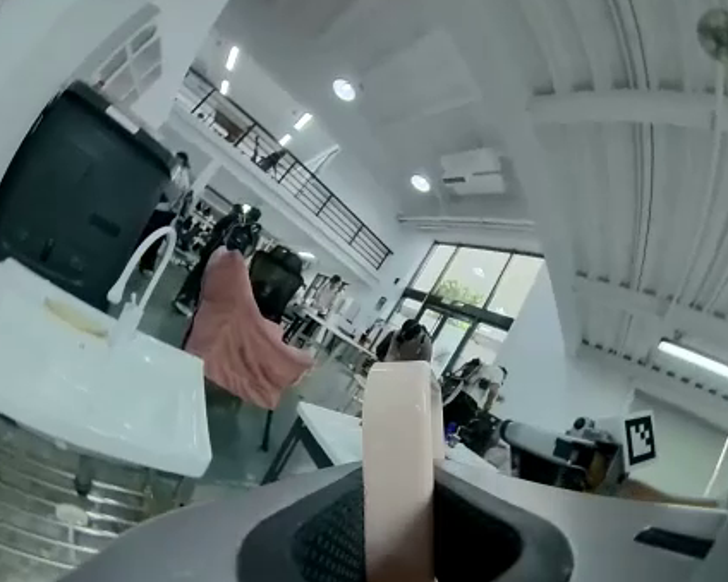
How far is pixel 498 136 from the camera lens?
13.626 ft

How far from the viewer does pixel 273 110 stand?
214.11 inches

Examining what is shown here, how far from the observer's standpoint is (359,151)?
6.50 m

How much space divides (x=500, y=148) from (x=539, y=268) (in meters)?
2.42

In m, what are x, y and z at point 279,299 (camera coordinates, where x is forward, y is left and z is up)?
(2.321, 0.766, -0.066)

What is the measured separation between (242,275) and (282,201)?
5.34m

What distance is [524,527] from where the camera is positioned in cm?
4.1

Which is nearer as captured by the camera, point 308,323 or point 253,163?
point 308,323

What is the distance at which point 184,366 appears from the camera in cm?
67.6

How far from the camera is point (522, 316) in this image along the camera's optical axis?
4174 millimetres

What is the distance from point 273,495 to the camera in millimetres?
66

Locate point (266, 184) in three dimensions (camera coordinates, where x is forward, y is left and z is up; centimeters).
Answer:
(557.8, 213.8, 237.5)

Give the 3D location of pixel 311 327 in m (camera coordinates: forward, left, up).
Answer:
(3.624, 0.742, -0.496)

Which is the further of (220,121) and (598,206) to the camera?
(220,121)

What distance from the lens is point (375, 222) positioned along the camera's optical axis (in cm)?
735.2

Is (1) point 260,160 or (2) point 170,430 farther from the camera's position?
(1) point 260,160

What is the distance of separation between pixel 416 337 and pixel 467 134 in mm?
4329

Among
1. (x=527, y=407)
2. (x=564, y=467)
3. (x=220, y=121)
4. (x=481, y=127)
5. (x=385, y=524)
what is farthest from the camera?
(x=220, y=121)

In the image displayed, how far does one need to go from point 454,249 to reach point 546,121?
5649mm

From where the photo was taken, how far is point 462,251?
6444mm

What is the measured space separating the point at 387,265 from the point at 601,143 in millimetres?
6563

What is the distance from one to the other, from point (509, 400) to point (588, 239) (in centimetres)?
287.9

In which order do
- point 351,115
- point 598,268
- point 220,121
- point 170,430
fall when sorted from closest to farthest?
point 170,430 < point 598,268 < point 220,121 < point 351,115
